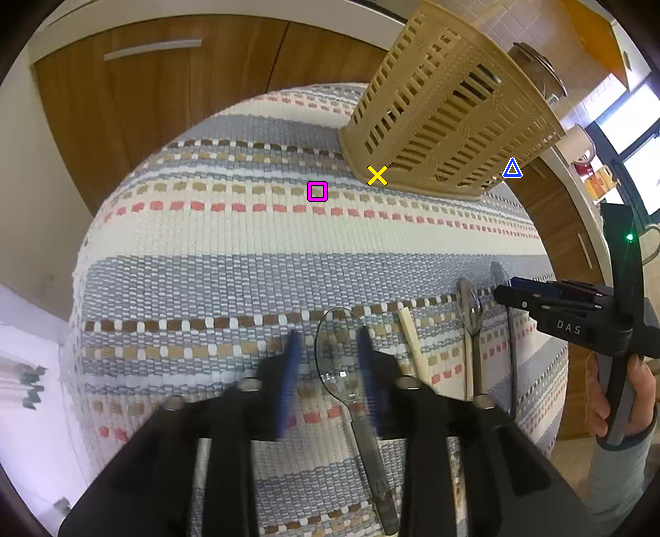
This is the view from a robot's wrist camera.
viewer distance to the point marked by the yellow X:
18.4 centimeters
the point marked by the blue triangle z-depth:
19.6 centimeters
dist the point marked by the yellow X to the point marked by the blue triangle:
15.9 centimeters
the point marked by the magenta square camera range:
17.1 centimeters
